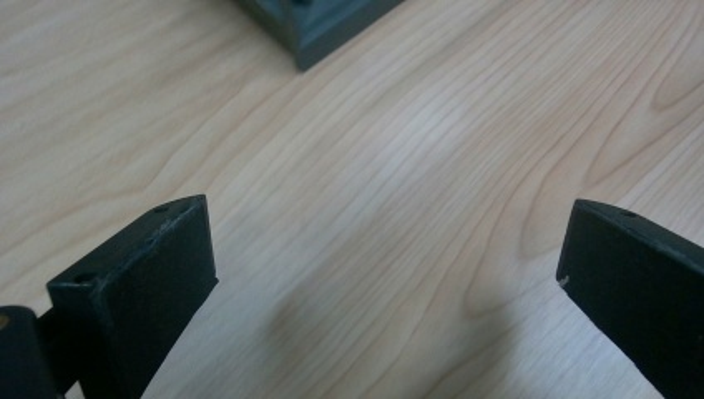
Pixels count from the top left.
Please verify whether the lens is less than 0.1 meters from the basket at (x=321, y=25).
nope
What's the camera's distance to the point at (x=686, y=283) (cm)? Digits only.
6.1
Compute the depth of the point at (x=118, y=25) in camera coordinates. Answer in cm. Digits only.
19.0
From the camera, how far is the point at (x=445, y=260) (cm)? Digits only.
12.2
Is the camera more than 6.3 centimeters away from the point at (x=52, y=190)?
yep
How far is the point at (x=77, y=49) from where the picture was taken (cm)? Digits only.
18.4
